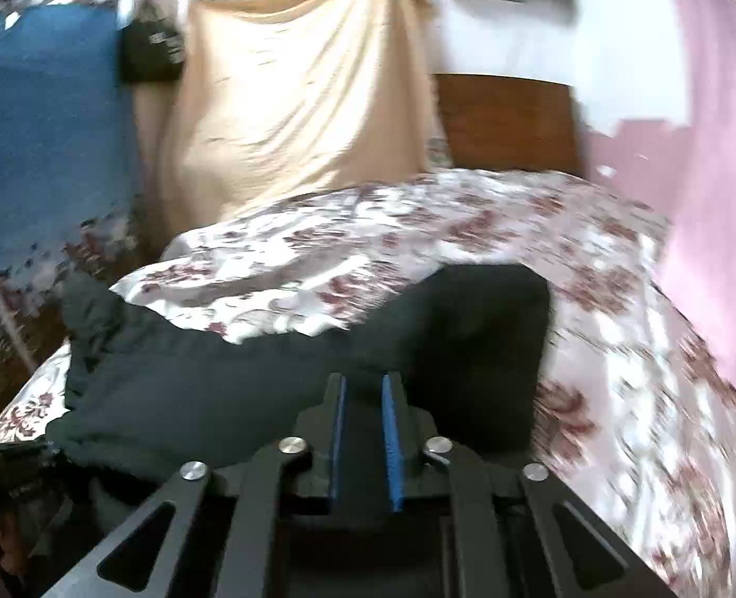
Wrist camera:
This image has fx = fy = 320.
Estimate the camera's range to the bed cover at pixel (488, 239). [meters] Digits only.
0.638
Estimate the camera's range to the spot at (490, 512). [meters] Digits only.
0.052
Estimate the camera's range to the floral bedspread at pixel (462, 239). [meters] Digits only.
0.646
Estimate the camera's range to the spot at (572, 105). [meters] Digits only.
1.139
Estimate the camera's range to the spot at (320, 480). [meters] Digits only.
0.066
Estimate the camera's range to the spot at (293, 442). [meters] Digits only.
0.075
